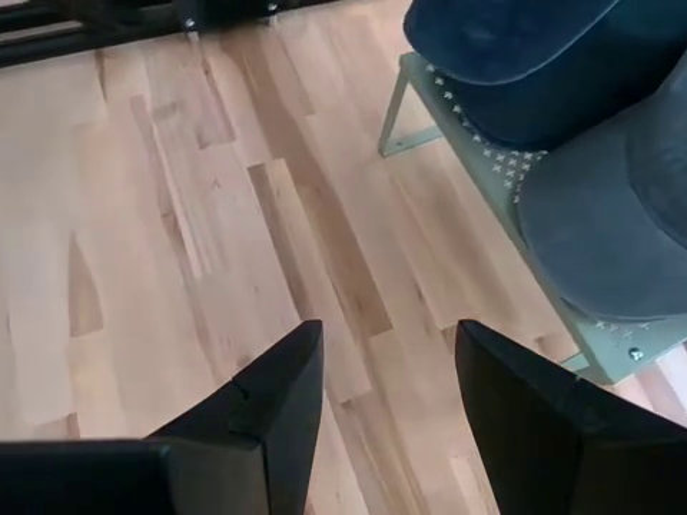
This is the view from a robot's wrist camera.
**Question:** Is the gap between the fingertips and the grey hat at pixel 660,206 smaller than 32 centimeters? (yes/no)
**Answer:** yes

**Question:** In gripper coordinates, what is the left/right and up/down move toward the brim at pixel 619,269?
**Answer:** Move 16.7 centimeters to the right and 5.9 centimeters down.

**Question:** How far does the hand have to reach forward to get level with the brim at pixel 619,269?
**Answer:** That'd be 18.9 centimeters.

